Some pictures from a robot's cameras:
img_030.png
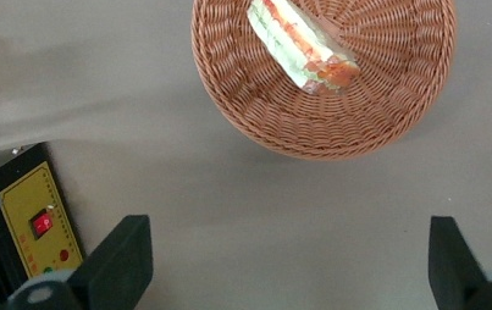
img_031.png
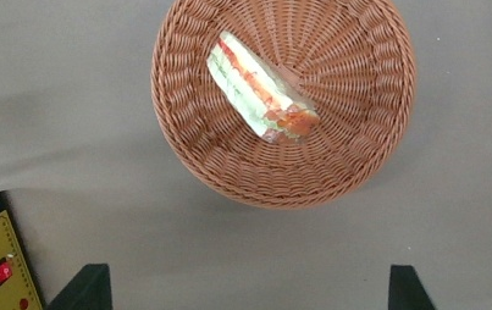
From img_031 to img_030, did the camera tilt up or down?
down
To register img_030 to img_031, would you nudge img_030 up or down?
down
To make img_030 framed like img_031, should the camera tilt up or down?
up
